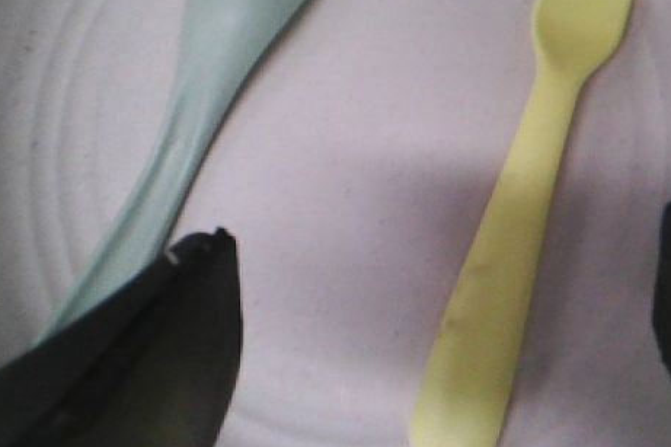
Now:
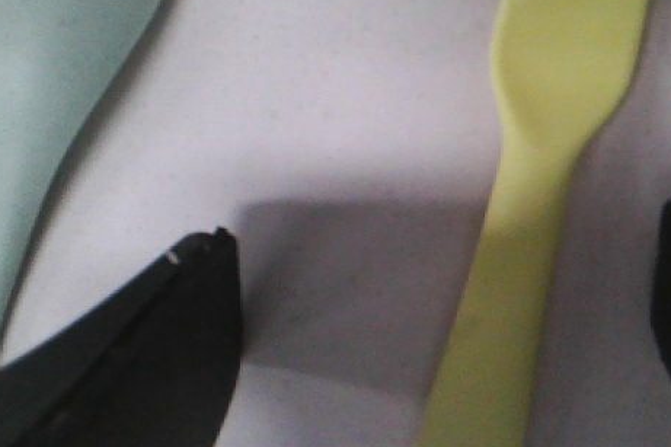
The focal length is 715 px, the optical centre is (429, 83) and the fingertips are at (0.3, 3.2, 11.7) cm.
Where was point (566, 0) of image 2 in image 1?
out of view
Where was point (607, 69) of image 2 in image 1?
[607, 26]
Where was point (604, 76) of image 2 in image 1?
[603, 33]
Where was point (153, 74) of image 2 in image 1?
[313, 18]
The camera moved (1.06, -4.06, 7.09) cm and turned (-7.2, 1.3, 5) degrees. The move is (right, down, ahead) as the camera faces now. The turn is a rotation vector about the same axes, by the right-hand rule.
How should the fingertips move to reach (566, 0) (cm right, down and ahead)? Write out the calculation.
Match in image 1: out of view, so can't triangulate
Depth ≈ 12.5 cm
Right of the camera = (x - centre x) · depth / focal length = (566 - 429) · 12.5 / 715 = 2.4 cm
Down from the camera = (y - centre y) · depth / focal length = (0 - 83) · 12.5 / 715 = -1.5 cm
From the fingertips = (right, down, depth) - fingertips = (2.4, -1.5, 12.5) - (0.3, 3.2, 11.7) = (2.1, -4.7, 0.8) cm
Would the fingertips close on that exact spot? no
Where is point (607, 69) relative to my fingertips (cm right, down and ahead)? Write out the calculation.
Match in image 1: (607, 26)
Lens distortion: small
With the camera's turn undone = (607, 26) rotated by (7.2, -1.3, -5) degrees = (583, -80)
Parallax in y = -80 - 69 = -149 px
Pixels from centre = -80 - 83 = -163 px
Depth = (focal length · move down - pixels from centre · move ahead) / parallax = (715 · (-4.06) - (-163) · 7.09) / (-149) = (-2902.9 - (-1155.67)) / (-149) = -1747.23 / (-149) = 11.7 cm
Right of the camera = (x - centre x) · depth / focal length = (607 - 429) · 11.7 / 715 = 2.9 cm
Down from the camera = (y - centre y) · depth / focal length = (69 - 83) · 11.7 / 715 = -0.2 cm
From the fingertips = (right, down, depth) - fingertips = (2.9, -0.2, 11.7) - (0.3, 3.2, 11.7) = (2.6, -3.4, 0.0) cm
Would the fingertips close on that exact spot? no
